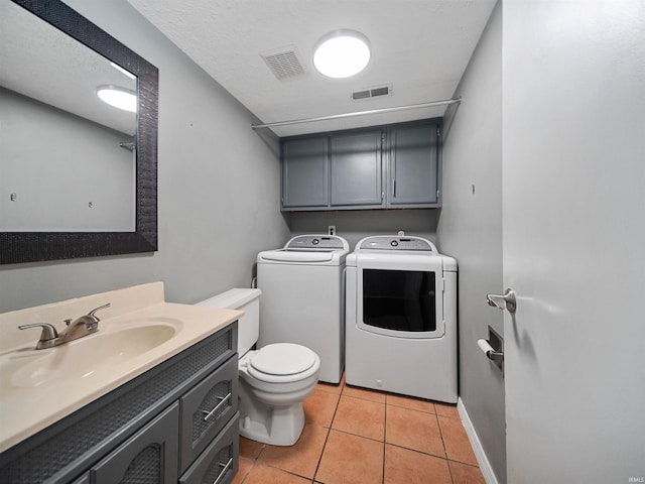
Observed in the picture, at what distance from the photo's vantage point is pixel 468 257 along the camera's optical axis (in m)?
1.45

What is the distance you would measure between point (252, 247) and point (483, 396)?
1895mm

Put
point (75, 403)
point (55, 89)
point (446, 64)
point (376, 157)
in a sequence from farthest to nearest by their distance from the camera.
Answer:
point (376, 157) → point (446, 64) → point (55, 89) → point (75, 403)

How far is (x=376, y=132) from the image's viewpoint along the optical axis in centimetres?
228

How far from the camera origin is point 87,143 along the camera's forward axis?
37.8 inches

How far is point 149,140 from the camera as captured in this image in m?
1.16

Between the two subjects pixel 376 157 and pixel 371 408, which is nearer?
pixel 371 408

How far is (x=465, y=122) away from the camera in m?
1.50

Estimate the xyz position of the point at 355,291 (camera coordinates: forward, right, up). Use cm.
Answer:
(185, 27, -41)

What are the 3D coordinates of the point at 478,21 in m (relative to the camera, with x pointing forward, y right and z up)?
(1.16, 0.81, 1.14)

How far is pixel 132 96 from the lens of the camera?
43.3 inches

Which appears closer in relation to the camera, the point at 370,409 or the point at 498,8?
the point at 498,8

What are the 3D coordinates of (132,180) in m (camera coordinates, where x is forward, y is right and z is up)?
(1.10, -0.93, 0.30)

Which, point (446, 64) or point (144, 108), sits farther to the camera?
point (446, 64)

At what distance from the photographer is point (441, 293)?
66.0 inches

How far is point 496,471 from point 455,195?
63.1 inches

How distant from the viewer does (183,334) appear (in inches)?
33.6

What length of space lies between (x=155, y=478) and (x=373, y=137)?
263 centimetres

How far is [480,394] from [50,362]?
1905mm

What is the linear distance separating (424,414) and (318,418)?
2.45ft

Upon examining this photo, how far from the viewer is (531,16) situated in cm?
51

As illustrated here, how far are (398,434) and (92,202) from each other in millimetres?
2078

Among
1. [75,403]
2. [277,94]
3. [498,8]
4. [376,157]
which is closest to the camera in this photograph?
[75,403]
